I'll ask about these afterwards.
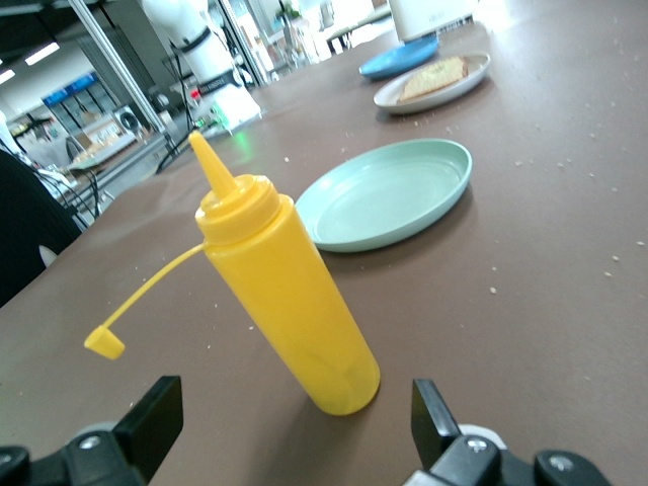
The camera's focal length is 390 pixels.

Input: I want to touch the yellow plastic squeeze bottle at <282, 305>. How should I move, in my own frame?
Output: left 0.9 centimetres, up 2.9 centimetres and forward 2.4 centimetres
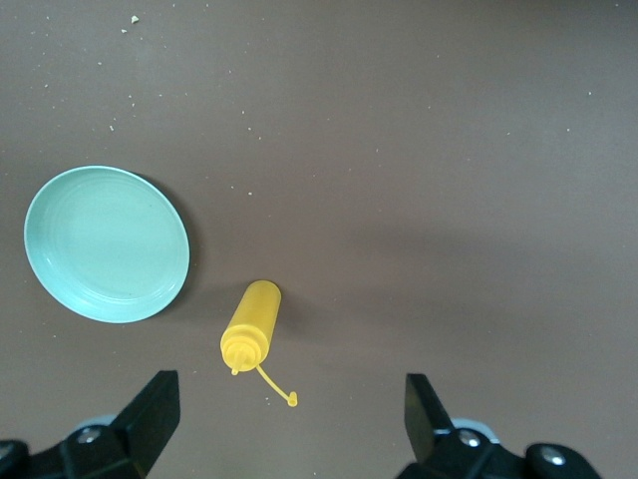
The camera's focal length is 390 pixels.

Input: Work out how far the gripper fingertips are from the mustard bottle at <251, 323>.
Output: ~22.8 centimetres
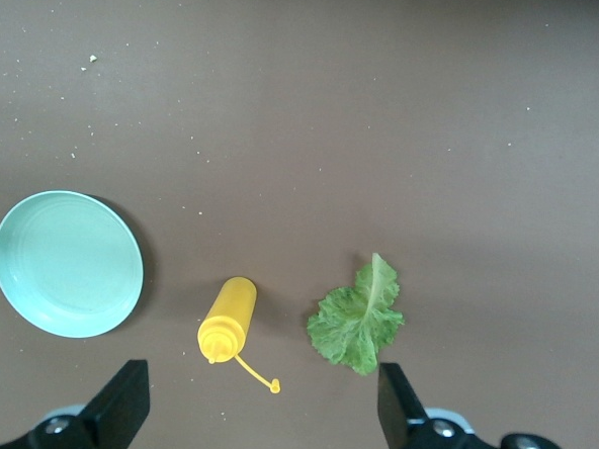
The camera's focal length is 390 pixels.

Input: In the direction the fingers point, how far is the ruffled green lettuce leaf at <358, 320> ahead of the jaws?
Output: ~32.9 centimetres
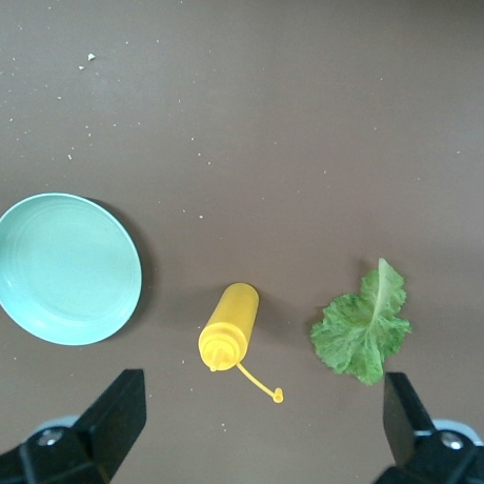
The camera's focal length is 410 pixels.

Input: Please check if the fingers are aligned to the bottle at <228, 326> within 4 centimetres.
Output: no
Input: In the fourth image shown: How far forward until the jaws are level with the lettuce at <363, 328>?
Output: ~33.3 centimetres
